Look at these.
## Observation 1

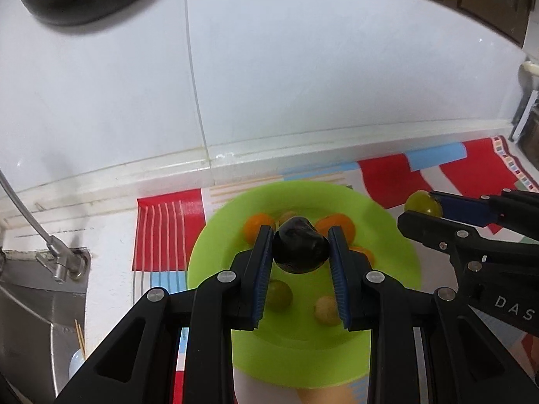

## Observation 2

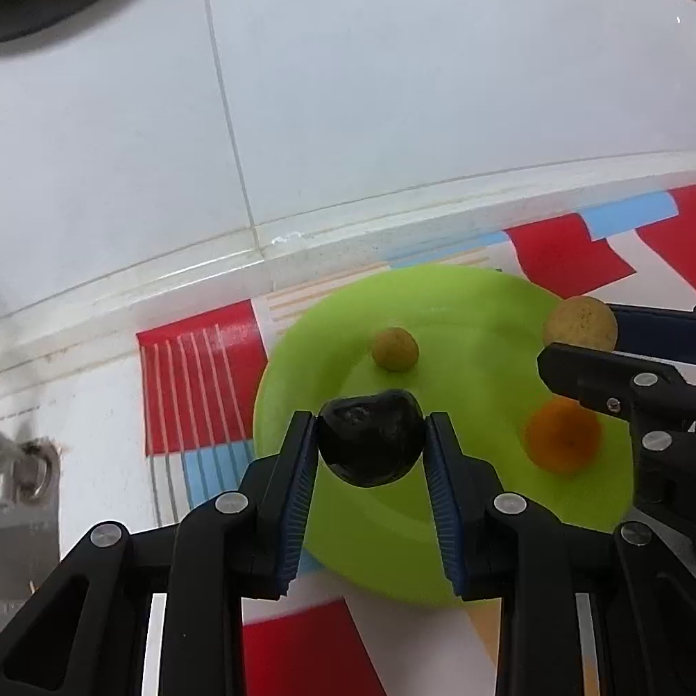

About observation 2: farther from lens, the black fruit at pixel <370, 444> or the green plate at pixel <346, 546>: the green plate
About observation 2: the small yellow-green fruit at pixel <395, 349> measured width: 2.9 centimetres
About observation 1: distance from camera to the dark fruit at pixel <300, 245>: 10.4 centimetres
